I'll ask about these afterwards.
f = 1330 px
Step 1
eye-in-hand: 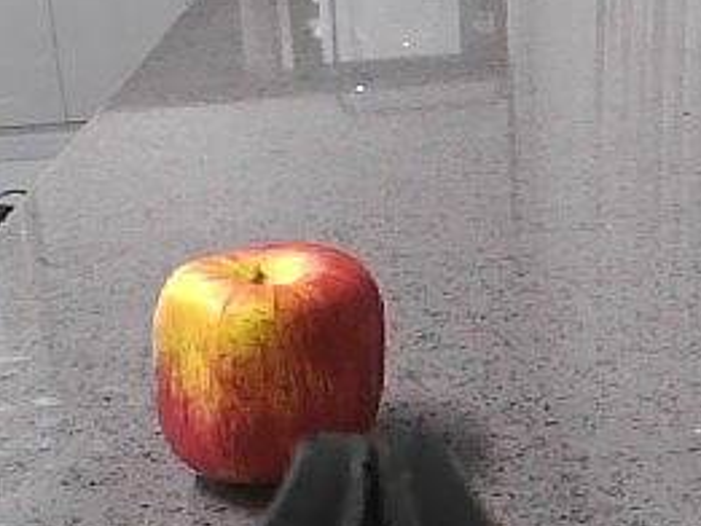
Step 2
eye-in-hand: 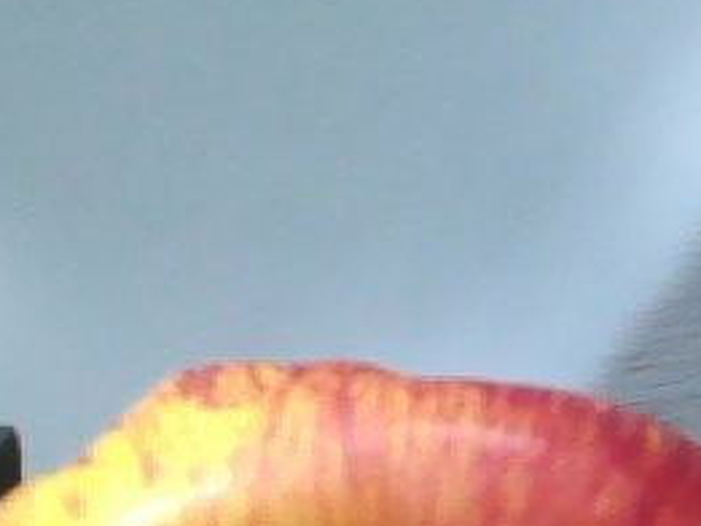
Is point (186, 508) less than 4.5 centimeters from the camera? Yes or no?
no
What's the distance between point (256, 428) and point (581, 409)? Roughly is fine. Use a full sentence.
Point (581, 409) lies at a distance from point (256, 428) of about 2 centimeters.
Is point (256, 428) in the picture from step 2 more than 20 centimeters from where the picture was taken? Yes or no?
no
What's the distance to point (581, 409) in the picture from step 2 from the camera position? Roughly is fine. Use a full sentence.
The range from the camera to point (581, 409) in the picture from step 2 is 9 centimeters.
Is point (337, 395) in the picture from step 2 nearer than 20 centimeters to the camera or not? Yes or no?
yes
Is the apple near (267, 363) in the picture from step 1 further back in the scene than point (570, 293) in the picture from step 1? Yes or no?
no
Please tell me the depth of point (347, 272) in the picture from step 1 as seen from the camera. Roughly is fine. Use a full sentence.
Looking through the camera, point (347, 272) in the picture from step 1 is about 39 centimeters away.
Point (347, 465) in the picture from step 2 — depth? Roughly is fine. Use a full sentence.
Looking through the camera, point (347, 465) in the picture from step 2 is about 9 centimeters away.
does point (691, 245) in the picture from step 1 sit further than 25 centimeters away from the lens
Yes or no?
yes
